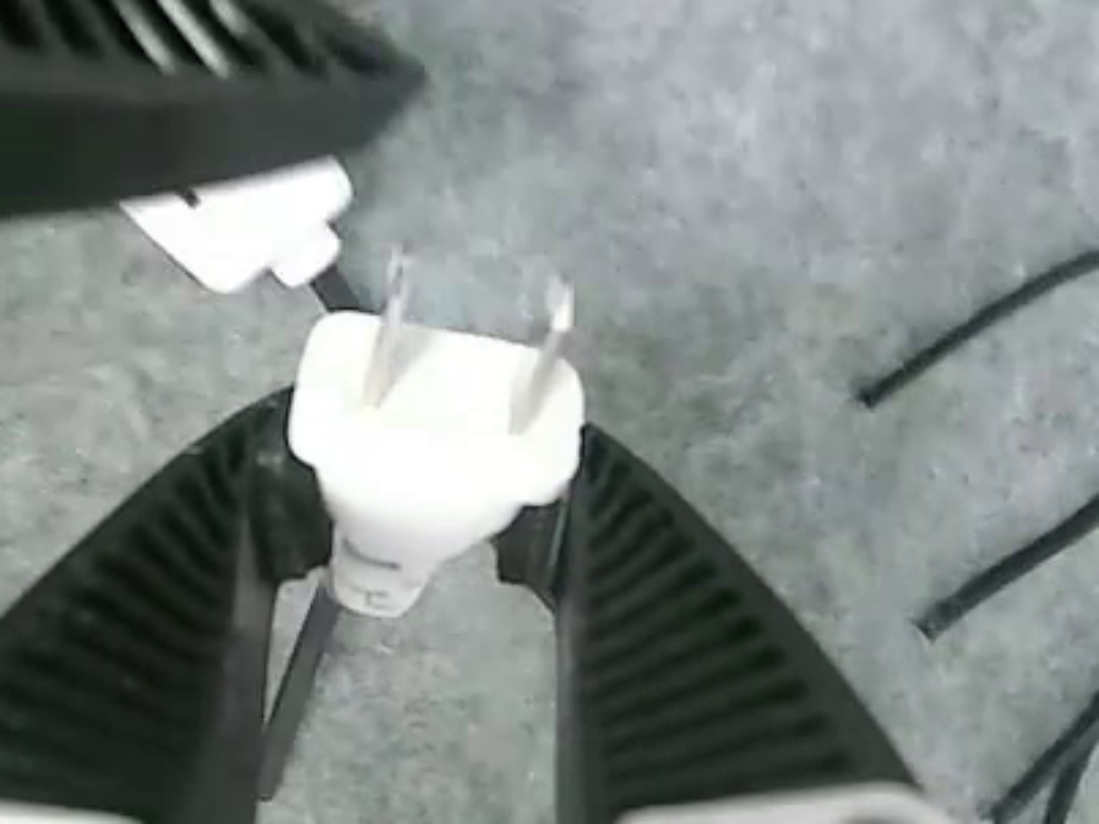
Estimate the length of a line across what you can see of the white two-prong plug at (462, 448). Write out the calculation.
Actual size ≈ 2.7 cm
Edges: (288, 420), (575, 467)
Size in the image = √((575 − 288)² + (467 − 420)²) = 291 px
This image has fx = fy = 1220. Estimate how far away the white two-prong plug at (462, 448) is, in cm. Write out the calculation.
Distance = focal length × actual size / size in the image = 1220 × 2.7 / 291 = 11.3 cm
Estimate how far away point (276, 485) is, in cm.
11.3
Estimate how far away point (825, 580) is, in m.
0.249
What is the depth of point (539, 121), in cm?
21.2
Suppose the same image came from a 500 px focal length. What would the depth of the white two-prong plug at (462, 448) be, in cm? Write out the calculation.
Distance = focal length × actual size / size in the image = 500 × 2.7 / 291 = 4.6 cm
